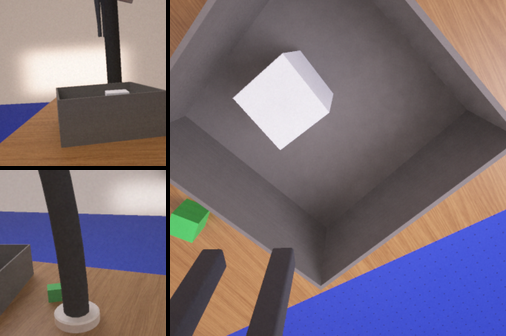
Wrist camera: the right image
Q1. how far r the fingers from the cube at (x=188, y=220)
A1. The cube at (x=188, y=220) is 257 millimeters away.

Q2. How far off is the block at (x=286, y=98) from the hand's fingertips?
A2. Something like 129 millimeters.

